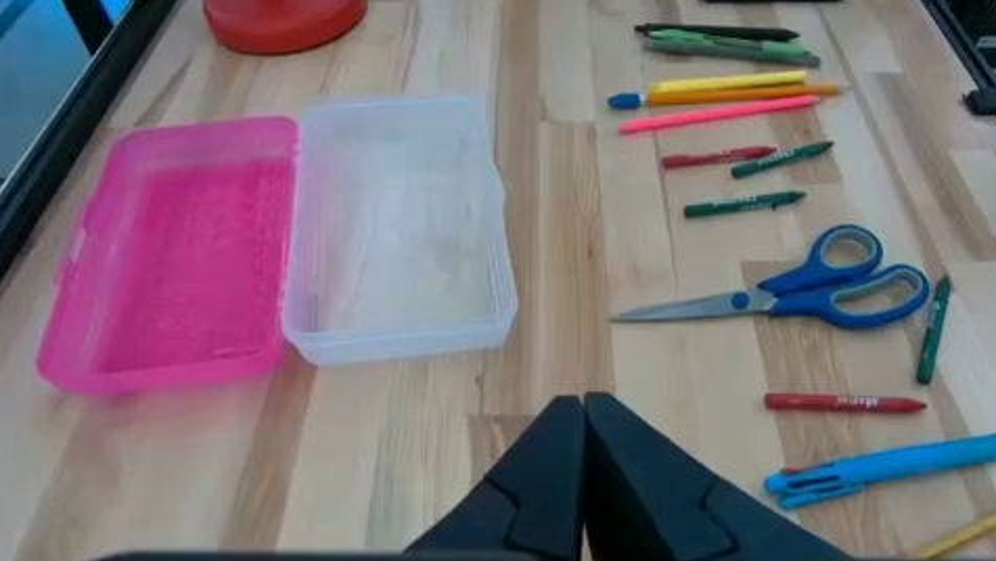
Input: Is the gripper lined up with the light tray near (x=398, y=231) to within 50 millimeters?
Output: No.
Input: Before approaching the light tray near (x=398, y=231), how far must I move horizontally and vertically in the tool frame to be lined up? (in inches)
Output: left: 3.8, then down: 2.0
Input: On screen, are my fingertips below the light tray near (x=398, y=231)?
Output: Yes.
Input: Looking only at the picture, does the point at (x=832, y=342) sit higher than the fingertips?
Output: Yes.
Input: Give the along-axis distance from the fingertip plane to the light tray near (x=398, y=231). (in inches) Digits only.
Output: 13.9
